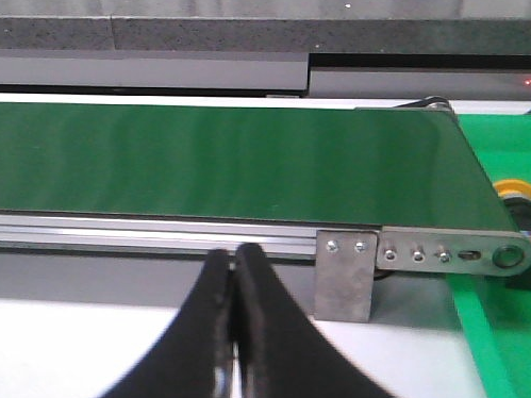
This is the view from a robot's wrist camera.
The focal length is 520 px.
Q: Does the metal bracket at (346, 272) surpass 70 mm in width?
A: Nope
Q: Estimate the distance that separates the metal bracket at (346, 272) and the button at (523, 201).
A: Approx. 15.4 cm
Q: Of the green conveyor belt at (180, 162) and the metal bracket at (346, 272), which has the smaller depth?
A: The metal bracket
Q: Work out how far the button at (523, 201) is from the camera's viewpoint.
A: Approx. 36.4 cm
